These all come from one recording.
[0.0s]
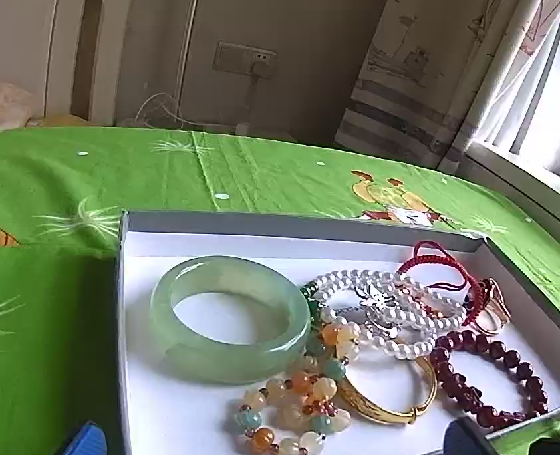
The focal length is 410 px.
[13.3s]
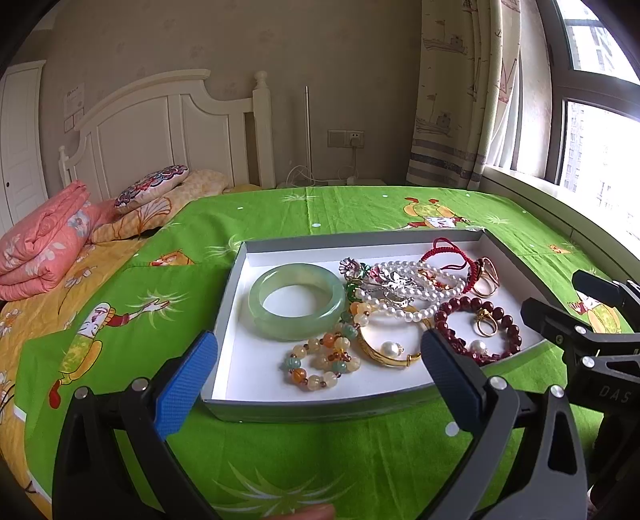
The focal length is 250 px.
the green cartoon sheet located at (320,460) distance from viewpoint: 4 inches
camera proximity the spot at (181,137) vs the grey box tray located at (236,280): The grey box tray located at (236,280)
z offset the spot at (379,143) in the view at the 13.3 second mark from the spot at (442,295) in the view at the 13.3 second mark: 35 inches
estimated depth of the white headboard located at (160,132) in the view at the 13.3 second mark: 36 inches
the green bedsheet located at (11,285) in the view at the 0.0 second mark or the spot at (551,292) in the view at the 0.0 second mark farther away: The spot at (551,292) in the view at the 0.0 second mark
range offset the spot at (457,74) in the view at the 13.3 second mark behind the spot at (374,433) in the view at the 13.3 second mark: 19 inches
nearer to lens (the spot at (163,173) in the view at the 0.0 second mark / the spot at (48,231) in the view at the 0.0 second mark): The spot at (48,231) in the view at the 0.0 second mark
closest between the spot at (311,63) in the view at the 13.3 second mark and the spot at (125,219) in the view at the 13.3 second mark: The spot at (125,219) in the view at the 13.3 second mark
